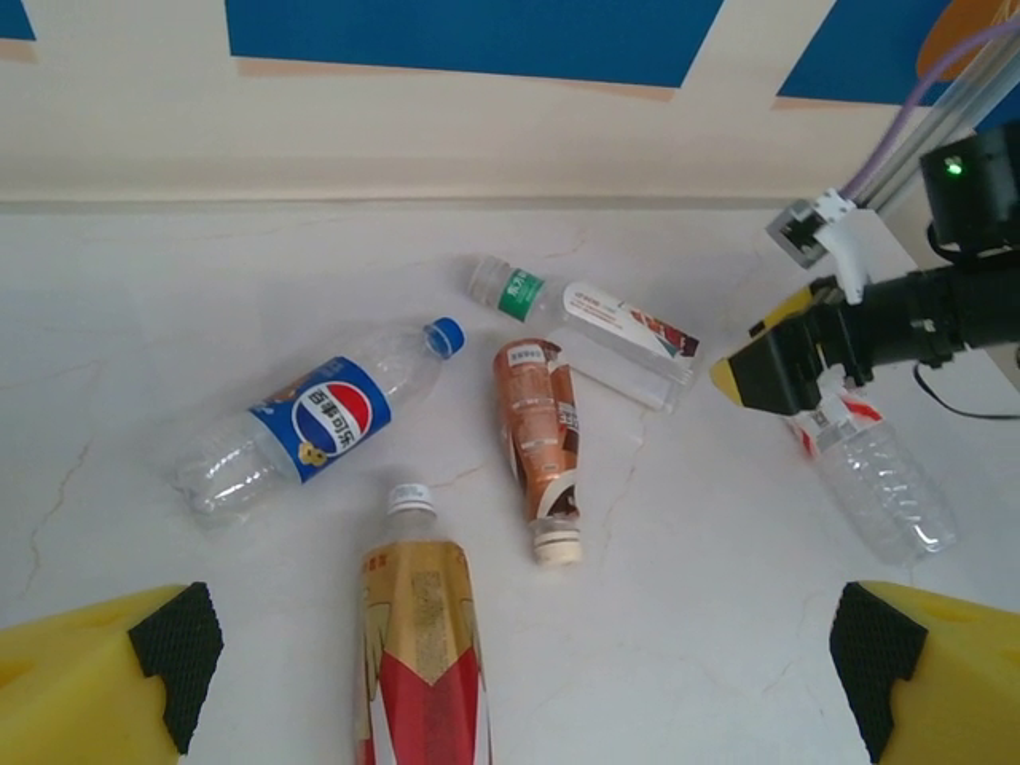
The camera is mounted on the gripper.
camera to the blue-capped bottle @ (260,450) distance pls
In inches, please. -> approximately 15.2 in
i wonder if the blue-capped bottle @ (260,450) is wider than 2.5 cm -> yes
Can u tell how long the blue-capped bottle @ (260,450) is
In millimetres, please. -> approximately 226 mm
